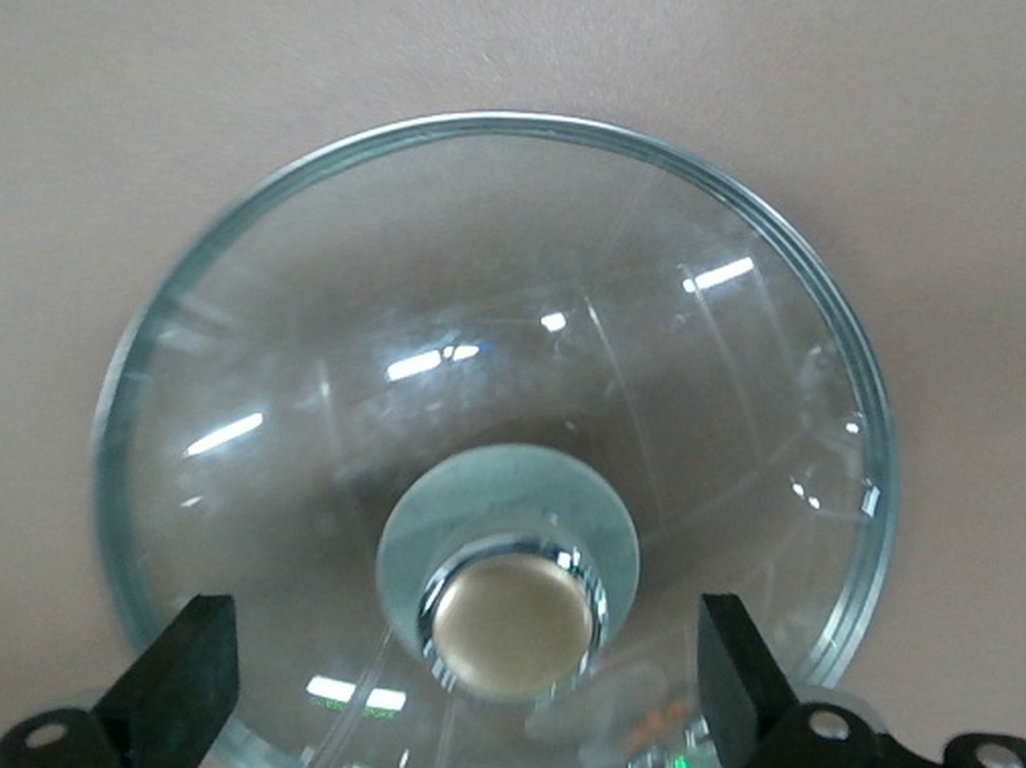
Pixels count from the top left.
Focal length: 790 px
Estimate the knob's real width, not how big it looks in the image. About 0.061 m.
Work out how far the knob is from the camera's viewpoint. The camera is 0.178 m from the knob.
